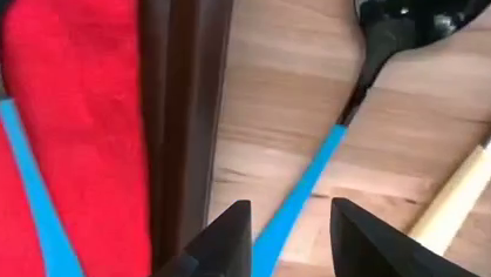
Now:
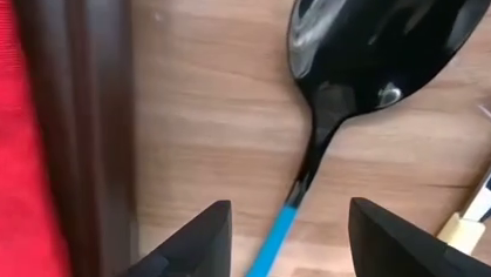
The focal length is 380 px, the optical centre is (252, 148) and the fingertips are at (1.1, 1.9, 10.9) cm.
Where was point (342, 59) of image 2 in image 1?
out of view
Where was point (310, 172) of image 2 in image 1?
[357, 101]
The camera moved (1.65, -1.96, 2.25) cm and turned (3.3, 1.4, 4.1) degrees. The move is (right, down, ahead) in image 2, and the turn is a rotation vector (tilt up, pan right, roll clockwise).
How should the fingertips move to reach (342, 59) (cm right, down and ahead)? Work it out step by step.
In image 1: out of view, so can't triangulate
Depth ≈ 9.8 cm
Right of the camera = (x - centre x) · depth / focal length = (342 - 252) · 9.8 / 380 = 2.3 cm
Down from the camera = (y - centre y) · depth / focal length = (59 - 148) · 9.8 / 380 = -2.3 cm
Offset = (right, down, depth) - fingertips = (2.3, -2.3, 9.8) - (1.1, 1.9, 10.9) = (1.2, -4.2, -1.1) cm
Is that point where the fingertips would close? no
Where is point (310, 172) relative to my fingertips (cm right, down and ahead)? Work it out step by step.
In image 1: (357, 101)
Lens distortion: small
Without the rotation = (357, 101) rotated by (-3.3, -1.4, -4.1) degrees = (344, 116)
Parallax in y = 116 - 172 = -56 px
Pixels from centre = 116 - 148 = -32 px
Depth = (focal length · move down - pixels from centre · move ahead) / parallax = (380 · (-1.96) - (-32) · 2.25) / (-56) = (-744.8 - (-72)) / (-56) = -672.8 / (-56) = 12.0 cm
Right of the camera = (x - centre x) · depth / focal length = (310 - 252) · 12.0 / 380 = 1.8 cm
Down from the camera = (y - centre y) · depth / focal length = (172 - 148) · 12.0 / 380 = 0.8 cm
Offset = (right, down, depth) - fingertips = (1.8, 0.8, 12.0) - (1.1, 1.9, 10.9) = (0.7, -1.1, 1.1) cm
Is that point where the fingertips would close? maybe
